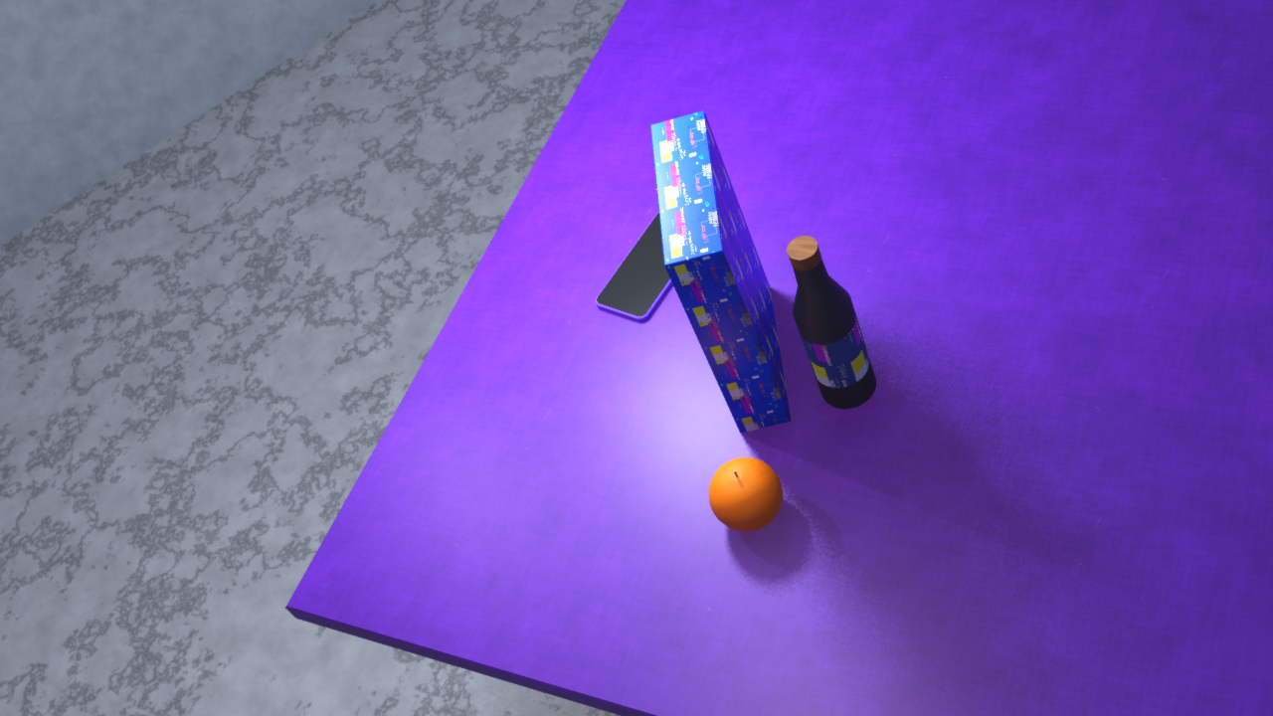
Q: closer to camera: the phone @ (x=638, y=278) or the spot at (x=471, y=261)?
A: the phone @ (x=638, y=278)
B: the spot at (x=471, y=261)
A: A
Q: Which one is farther, camera-wise: the spot at (x=297, y=497) or the box @ (x=718, y=271)?
A: the box @ (x=718, y=271)
B: the spot at (x=297, y=497)
A: B
Q: depth of the bottle @ (x=829, y=329)
A: 0.46 m
B: 0.82 m
C: 1.45 m
A: C
Q: Guess how far the spot at (x=648, y=301) is from the lens.
A: 0.83 m
B: 3.56 m
C: 1.72 m
D: 7.37 m
A: C
